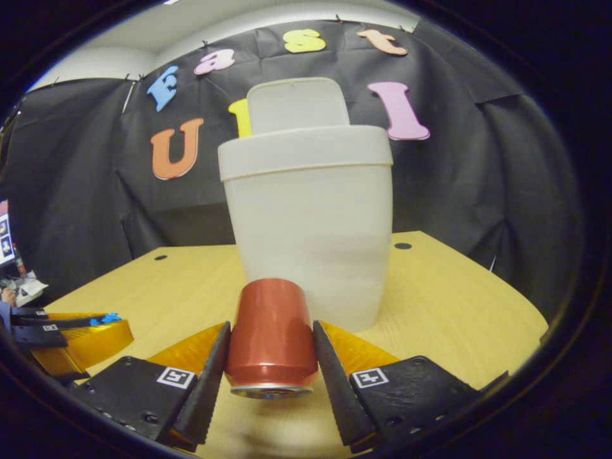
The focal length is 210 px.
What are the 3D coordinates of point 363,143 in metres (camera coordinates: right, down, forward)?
(0.063, -0.103, 0.194)

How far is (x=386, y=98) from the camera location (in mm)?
570

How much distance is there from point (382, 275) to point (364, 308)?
0.208 feet

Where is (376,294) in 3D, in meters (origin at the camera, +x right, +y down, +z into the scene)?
(0.100, 0.100, 0.259)

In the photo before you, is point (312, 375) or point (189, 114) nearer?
point (312, 375)

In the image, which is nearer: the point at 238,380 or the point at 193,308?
the point at 238,380

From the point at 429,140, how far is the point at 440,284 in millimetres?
581

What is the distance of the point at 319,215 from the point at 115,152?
1.262m

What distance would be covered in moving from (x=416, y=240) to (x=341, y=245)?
0.556 m

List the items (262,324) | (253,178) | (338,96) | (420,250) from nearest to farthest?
(262,324)
(253,178)
(338,96)
(420,250)

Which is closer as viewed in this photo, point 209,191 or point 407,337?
point 407,337

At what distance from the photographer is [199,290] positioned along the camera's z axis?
16.58 inches

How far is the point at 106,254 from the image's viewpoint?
68.0 centimetres

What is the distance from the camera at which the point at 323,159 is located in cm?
19.8

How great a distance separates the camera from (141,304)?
13.26 inches

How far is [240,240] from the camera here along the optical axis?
236 millimetres

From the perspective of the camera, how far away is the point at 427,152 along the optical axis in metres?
0.609

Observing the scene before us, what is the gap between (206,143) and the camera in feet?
2.335

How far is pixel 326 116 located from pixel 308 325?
39.5cm

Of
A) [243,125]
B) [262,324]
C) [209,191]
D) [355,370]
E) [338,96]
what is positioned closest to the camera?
[355,370]

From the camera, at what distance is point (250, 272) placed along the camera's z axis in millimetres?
248

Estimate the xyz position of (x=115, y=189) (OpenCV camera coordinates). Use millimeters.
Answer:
(-1020, -267, 724)

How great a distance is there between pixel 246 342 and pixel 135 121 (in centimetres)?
131.9
